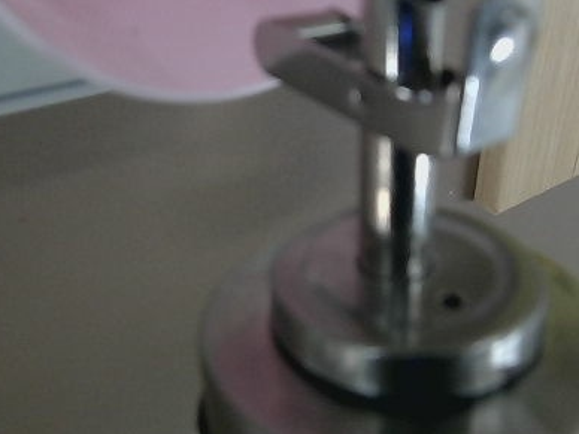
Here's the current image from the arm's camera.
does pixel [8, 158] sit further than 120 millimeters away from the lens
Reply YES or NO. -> YES
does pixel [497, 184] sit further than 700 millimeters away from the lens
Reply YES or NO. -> NO
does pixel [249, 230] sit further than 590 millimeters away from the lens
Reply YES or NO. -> NO
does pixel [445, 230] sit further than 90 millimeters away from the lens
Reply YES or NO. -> YES
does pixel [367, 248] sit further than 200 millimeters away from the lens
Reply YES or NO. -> NO
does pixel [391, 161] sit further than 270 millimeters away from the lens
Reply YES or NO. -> NO
